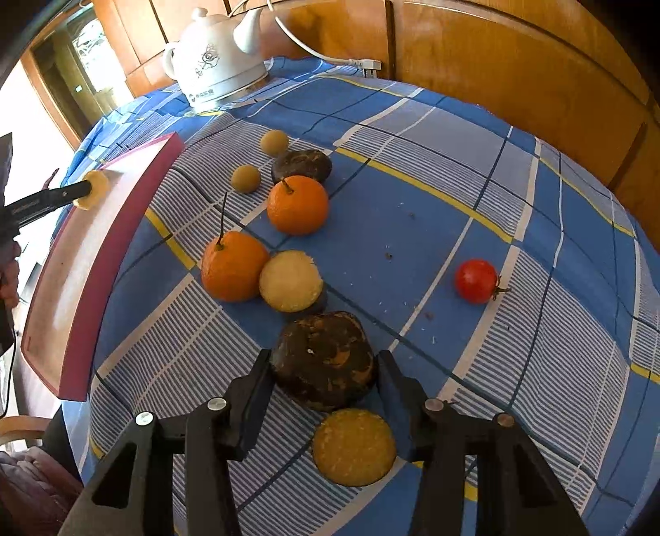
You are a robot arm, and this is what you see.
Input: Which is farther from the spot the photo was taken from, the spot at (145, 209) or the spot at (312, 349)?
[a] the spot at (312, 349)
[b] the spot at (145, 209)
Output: [b] the spot at (145, 209)
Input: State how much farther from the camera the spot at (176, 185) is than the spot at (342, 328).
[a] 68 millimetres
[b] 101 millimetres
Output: [a] 68 millimetres
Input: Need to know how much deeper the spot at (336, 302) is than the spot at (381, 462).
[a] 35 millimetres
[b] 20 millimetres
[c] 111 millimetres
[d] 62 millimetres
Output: [d] 62 millimetres
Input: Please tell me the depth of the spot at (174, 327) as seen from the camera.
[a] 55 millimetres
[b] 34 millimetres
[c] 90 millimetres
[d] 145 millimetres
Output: [d] 145 millimetres
